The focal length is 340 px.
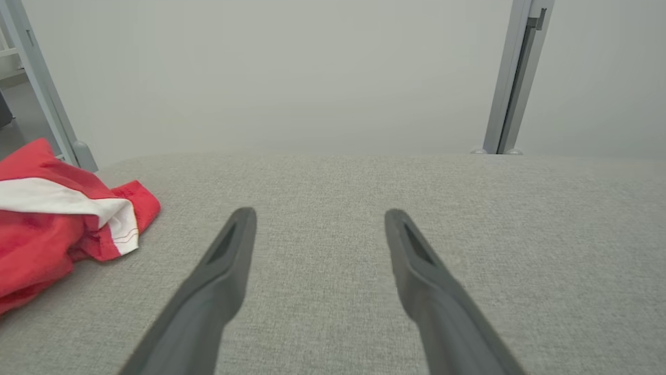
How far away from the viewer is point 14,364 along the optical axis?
19.4cm

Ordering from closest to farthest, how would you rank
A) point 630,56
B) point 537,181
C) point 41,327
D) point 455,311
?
point 455,311
point 41,327
point 537,181
point 630,56

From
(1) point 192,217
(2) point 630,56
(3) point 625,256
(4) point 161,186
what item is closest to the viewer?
(3) point 625,256

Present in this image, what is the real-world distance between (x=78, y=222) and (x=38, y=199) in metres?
0.030

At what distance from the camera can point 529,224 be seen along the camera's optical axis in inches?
10.86

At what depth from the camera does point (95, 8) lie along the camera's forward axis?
67.3 centimetres

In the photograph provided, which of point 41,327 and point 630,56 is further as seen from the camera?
point 630,56

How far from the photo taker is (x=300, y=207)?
0.316 metres

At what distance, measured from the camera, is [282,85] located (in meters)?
0.698

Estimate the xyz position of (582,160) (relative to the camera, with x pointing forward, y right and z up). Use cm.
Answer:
(38.8, 29.1, 3.1)

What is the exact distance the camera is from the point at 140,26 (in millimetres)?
680

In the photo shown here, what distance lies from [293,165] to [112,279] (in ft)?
0.721

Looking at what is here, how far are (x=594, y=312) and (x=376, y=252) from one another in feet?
0.460

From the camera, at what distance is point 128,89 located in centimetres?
75.7

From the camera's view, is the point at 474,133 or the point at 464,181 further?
the point at 474,133

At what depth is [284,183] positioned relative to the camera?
0.364 metres

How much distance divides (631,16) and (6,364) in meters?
0.888

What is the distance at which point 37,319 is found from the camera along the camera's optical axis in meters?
0.222

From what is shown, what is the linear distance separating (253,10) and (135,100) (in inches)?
14.09

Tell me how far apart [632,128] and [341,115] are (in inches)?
22.45

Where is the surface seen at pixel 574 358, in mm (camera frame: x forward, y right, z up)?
(177, 132, -93)

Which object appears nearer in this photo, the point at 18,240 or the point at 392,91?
the point at 18,240

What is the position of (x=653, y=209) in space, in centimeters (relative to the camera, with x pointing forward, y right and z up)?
(28.7, 28.3, -1.9)
